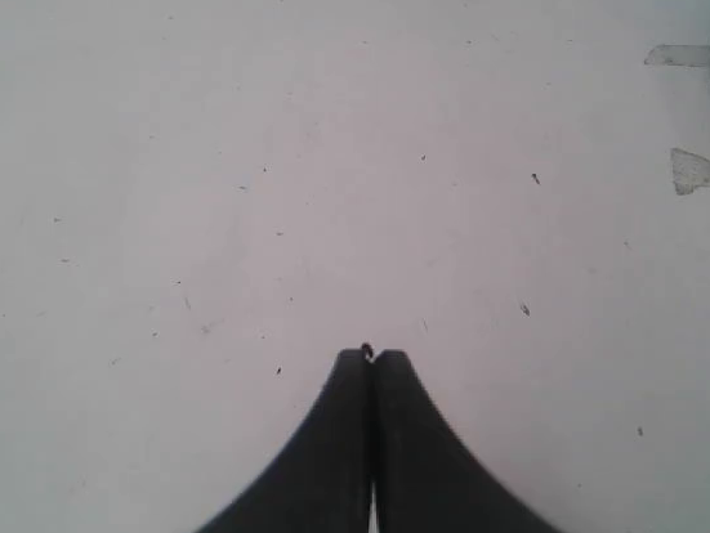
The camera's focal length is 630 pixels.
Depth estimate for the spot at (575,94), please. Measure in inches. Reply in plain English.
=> In this image, the depth of the spot at (575,94) is roughly 13.8 in.
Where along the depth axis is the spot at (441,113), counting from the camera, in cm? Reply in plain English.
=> The camera is separated from the spot at (441,113) by 35.4 cm.
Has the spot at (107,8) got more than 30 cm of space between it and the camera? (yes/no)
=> Yes.
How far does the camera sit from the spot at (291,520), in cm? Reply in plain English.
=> The distance from the camera to the spot at (291,520) is 6.8 cm.
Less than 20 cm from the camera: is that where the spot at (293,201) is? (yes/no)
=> No.
